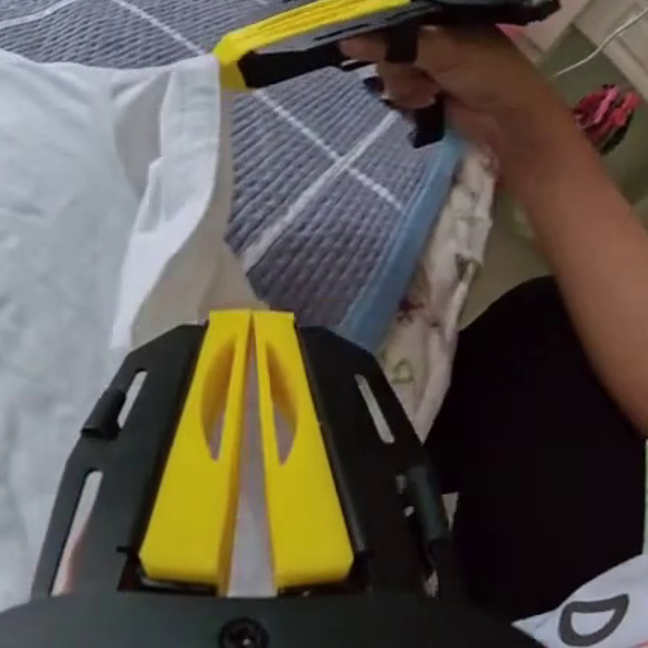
So how far away from us is the spot at pixel column 297, row 146 in this picture?
Answer: About 39.7 cm
Along the viewing direction, how far away is the spot at pixel column 345, row 582?
Answer: About 6.4 cm
Judging from the image, how far is the spot at pixel column 345, row 582 from the spot at pixel column 38, row 252?
Answer: About 26.2 cm
Please give distance of the spot at pixel column 467, row 166 from the spot at pixel column 297, row 146.
Answer: About 30.2 cm
Let me know whether the spot at pixel column 332, row 369 is farther from the camera than 20 cm. (yes/no)
Answer: No
